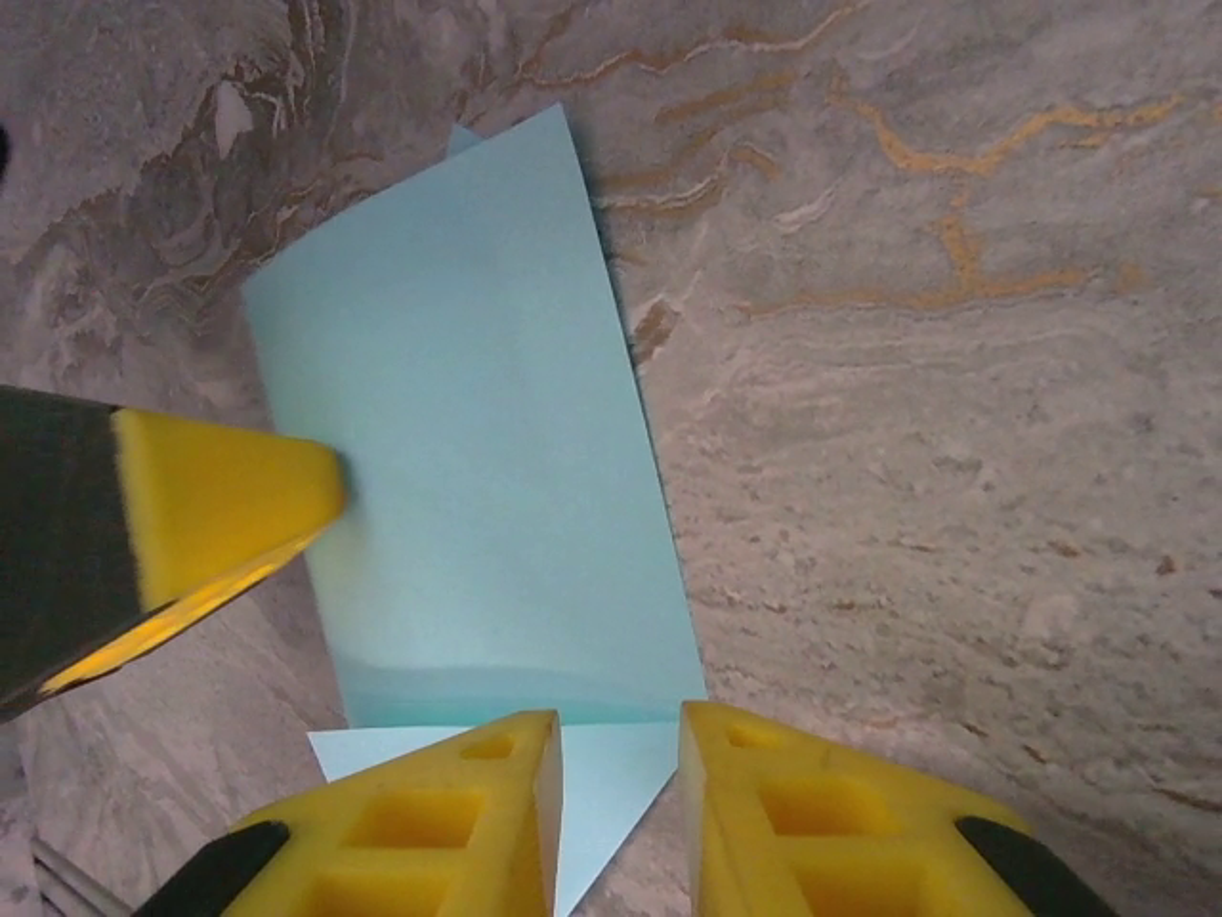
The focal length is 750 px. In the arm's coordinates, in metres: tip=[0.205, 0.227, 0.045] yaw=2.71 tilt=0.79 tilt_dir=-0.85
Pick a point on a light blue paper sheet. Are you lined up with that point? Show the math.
Light blue paper sheet: at (476, 476)
Where the gripper would land if lowered vertically: (753, 664)
Gap right in the image ≈ -0.057 m
Gap up in the image ≈ 0.024 m
Image right, in the arm's axes = (cos(yaw), sin(yaw)) = (cos(2.71), sin(2.71)) = (-0.908, 0.418)
Image up, in the arm's axes = (-sin(yaw), cos(yaw)) = (-0.418, -0.908)
Move = gap right · image right + gap up · image up = -0.057 · (-0.908, 0.418) + 0.024 · (-0.418, -0.908) = (0.042, -0.046) m
New position = tip + move = (0.205, 0.227) + (0.042, -0.046) = (0.247, 0.181) m
Length of the move = √(0.042² + (-0.046)²) = 0.062 m
Lined up (within 0.02 m)? 0.062 ≥ 0.02, so no
